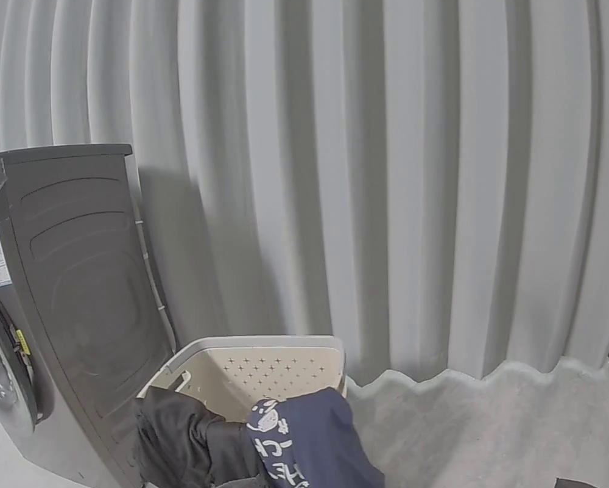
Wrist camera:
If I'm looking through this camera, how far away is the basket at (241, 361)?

about 28.3 inches

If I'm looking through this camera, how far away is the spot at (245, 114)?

about 38.2 inches

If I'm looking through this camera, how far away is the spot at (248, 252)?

about 40.2 inches

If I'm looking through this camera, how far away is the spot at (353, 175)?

about 32.6 inches

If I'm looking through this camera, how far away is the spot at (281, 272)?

about 39.0 inches

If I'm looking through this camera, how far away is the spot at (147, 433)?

about 18.2 inches

